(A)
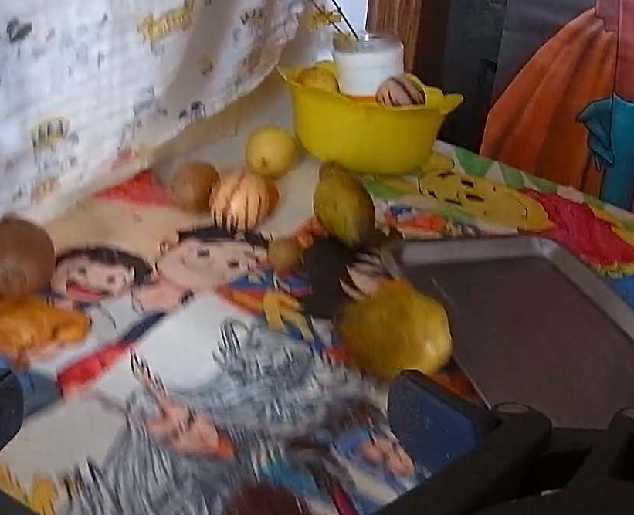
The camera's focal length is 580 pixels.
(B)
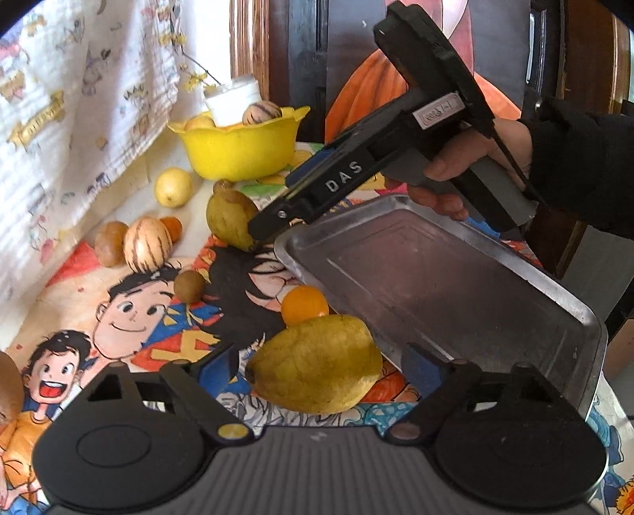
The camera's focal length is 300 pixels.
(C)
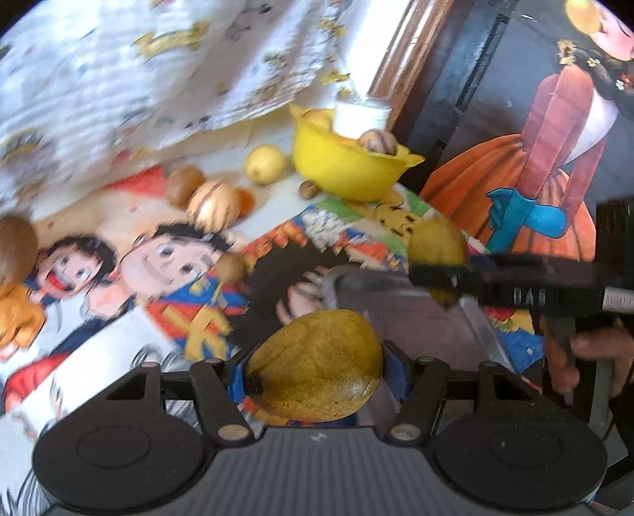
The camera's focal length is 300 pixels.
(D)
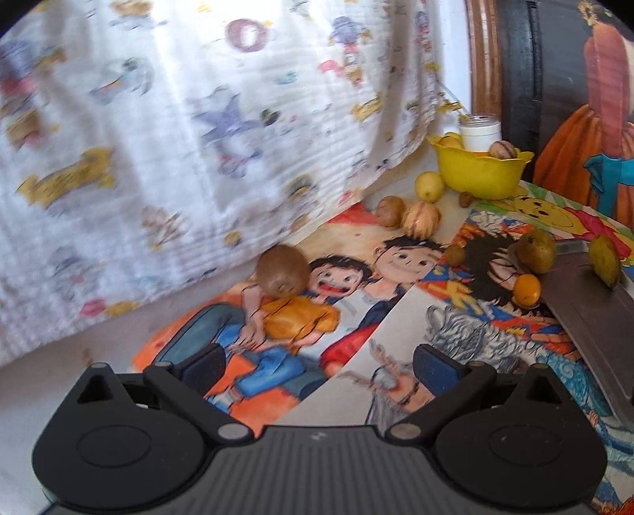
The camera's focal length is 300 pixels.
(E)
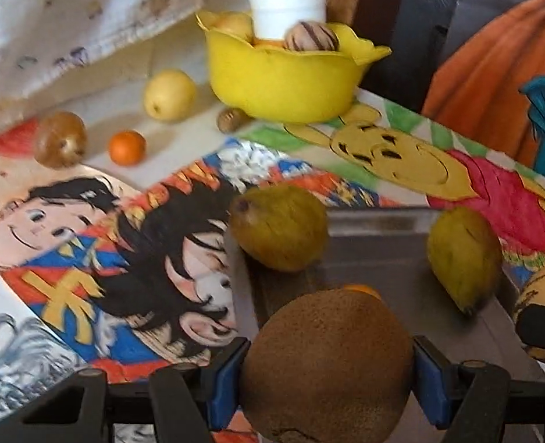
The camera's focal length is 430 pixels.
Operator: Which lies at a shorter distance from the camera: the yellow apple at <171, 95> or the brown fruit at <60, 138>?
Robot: brown fruit
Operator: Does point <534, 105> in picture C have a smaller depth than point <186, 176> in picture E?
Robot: no
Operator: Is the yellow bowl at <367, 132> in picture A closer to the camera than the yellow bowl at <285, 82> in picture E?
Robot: no
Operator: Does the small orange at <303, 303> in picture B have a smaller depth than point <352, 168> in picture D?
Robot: yes
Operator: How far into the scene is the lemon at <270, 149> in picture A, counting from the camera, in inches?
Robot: 23.3
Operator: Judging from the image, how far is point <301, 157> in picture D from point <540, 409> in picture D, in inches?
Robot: 10.0
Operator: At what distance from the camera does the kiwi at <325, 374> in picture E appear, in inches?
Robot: 4.2
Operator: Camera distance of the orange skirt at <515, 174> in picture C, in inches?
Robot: 23.8
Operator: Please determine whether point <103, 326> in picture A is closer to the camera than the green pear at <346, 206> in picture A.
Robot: yes
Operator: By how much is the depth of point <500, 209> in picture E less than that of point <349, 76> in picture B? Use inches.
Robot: 9.2
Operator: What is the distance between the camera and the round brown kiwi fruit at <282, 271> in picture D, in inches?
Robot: 11.0
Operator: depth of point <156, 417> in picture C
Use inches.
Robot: 2.3
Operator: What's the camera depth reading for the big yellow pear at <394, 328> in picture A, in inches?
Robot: 12.8
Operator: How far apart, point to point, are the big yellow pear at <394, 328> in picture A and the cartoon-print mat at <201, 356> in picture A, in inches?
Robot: 4.4
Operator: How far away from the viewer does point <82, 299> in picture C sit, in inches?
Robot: 6.5
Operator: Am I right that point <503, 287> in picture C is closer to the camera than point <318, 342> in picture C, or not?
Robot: no
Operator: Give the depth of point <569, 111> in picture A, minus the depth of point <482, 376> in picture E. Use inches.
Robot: 32.1
